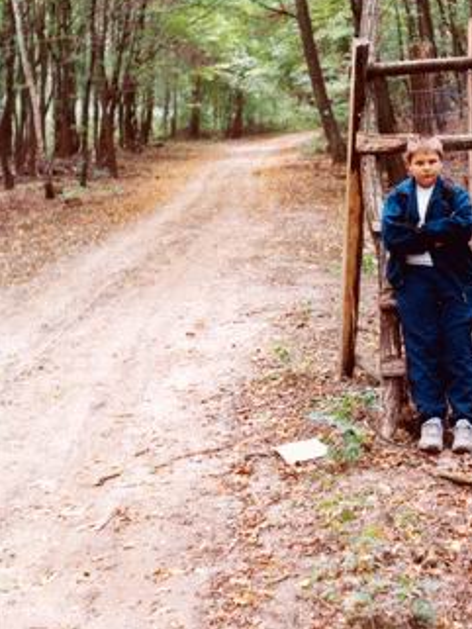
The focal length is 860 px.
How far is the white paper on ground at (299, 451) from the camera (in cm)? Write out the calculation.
Edge pixels: (279, 456), (328, 445)
Real size ≈ 31.4 cm
Apparent size = √((328 - 279)² + (456 - 445)²) = 50 px
Depth = focal length · real size / apparent size = 860 · 31.4 / 50 = 540.1 cm
